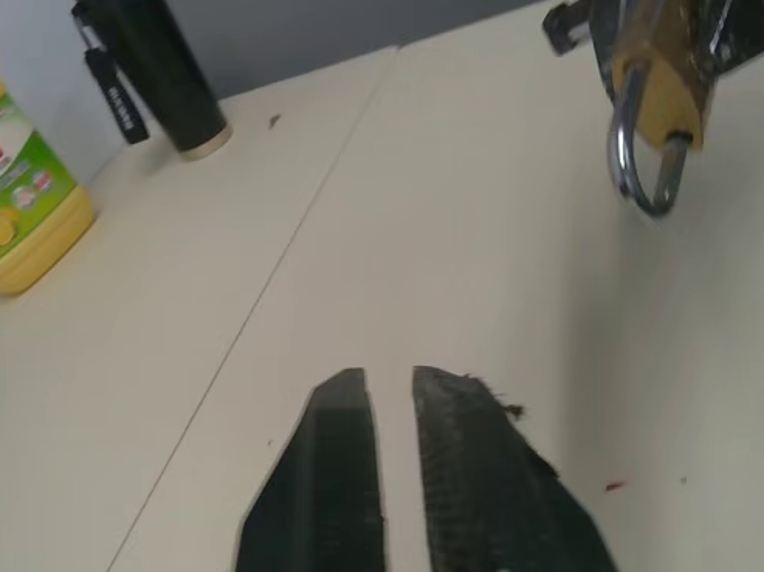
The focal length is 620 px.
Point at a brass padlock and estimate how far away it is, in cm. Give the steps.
Pixel: (660, 86)
Opposite edges: (614, 87), (712, 90)
Span in the image = √((712 - 614)² + (90 - 87)²) = 98 px
True span ≈ 1.6 cm
Distance = focal length · true span / span in the image = 620 · 1.6 / 98 = 10.1 cm
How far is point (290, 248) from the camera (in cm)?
44.5
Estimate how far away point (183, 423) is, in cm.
35.5
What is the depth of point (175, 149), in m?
0.685
